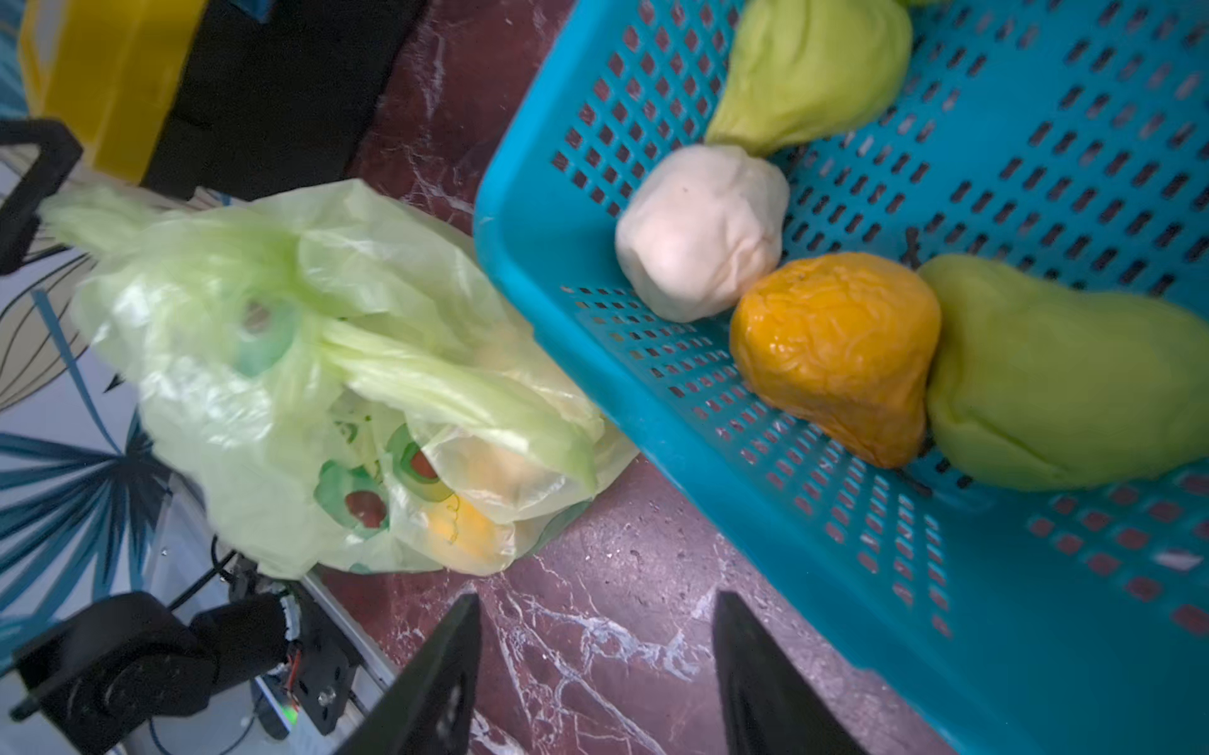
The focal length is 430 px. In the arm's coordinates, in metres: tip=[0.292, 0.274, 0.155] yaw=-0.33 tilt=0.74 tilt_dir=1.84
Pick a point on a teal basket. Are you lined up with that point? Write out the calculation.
Teal basket: pixel (1022, 609)
Where the gripper would land if lowered straight down: (725, 509)
Error right in the picture ≈ 0.100 m
Error up in the picture ≈ -0.012 m
Picture right, in the arm's axes = (cos(yaw), sin(yaw)) = (cos(-0.33), sin(-0.33)) = (0.946, -0.324)
Picture up, in the arm's axes = (-sin(yaw), cos(yaw)) = (0.324, 0.946)
Move = error right × picture right + error up × picture up = 0.100 × (0.946, -0.324) + (-0.012) × (0.324, 0.946) = (0.091, -0.044) m
Target = tip + move = (0.292, 0.274) + (0.091, -0.044) = (0.383, 0.230) m
Distance to move = √(0.091² + (-0.044)²) = 0.101 m
Lined up (within 0.02 m)? 0.101 ≥ 0.02, so no
